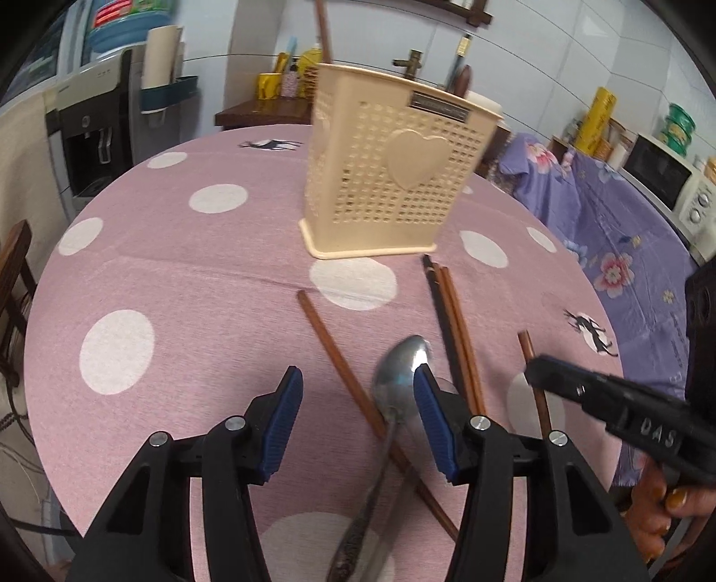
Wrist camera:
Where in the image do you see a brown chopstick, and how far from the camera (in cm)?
<339, 362>, 16.5 cm

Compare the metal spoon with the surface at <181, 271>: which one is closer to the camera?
metal spoon

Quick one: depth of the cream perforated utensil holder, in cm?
18.4

